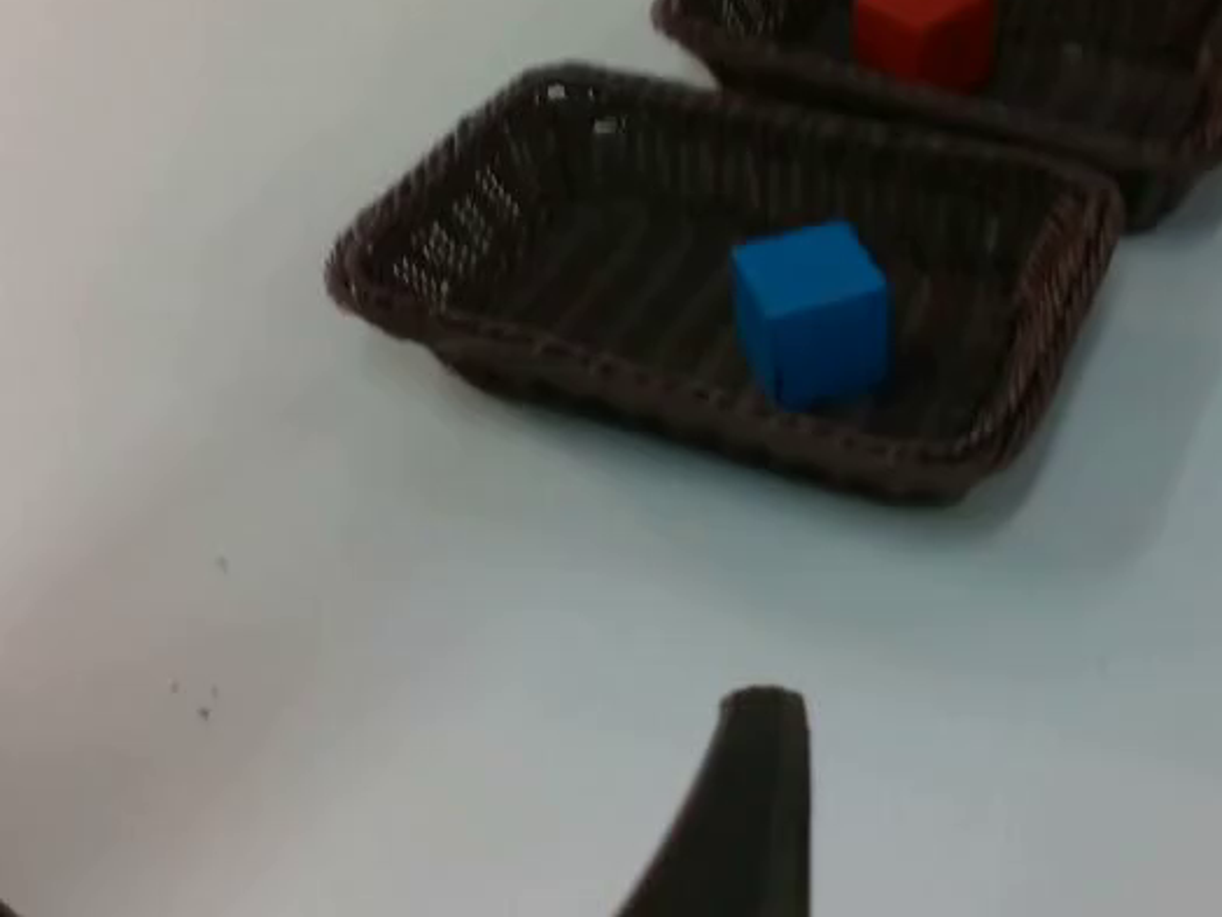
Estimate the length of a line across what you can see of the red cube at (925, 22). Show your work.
Actual size ≈ 6.9 cm
Edges: (855, 13), (994, 31)
Size in pixels = √((994 - 855)² + (31 - 13)²) = 140 px
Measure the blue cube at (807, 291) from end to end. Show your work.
Actual size ≈ 6.9 cm
Edges: (792, 231), (834, 398)
Size in pixels = √((834 - 792)² + (398 - 231)²) = 172 px
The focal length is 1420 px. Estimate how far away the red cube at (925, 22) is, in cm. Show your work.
Distance from the camera = focal length × actual size / size in pixels = 1420 × 6.9 / 140 = 70.0 cm
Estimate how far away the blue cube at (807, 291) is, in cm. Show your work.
Distance from the camera = focal length × actual size / size in pixels = 1420 × 6.9 / 172 = 57.0 cm
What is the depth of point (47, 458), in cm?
59.1
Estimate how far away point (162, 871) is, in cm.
45.0
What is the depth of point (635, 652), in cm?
50.1
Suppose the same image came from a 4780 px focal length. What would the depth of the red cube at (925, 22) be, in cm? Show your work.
Distance from the camera = focal length × actual size / size in pixels = 4780 × 6.9 / 140 = 235.6 cm
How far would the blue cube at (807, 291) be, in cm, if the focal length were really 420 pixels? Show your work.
Distance from the camera = focal length × actual size / size in pixels = 420 × 6.9 / 172 = 16.8 cm
